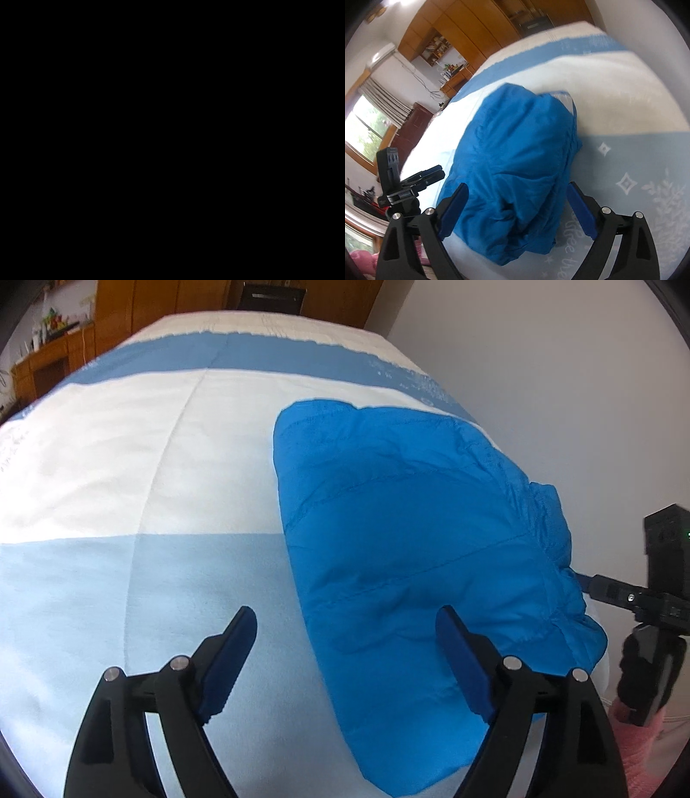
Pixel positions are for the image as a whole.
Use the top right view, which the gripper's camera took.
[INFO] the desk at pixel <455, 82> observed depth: 247.5 centimeters
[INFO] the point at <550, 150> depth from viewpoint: 13.3 centimeters
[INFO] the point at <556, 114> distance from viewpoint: 13.9 centimeters
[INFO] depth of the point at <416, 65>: 202.5 centimeters
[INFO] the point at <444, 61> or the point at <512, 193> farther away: the point at <444, 61>
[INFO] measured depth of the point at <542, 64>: 43.6 centimeters
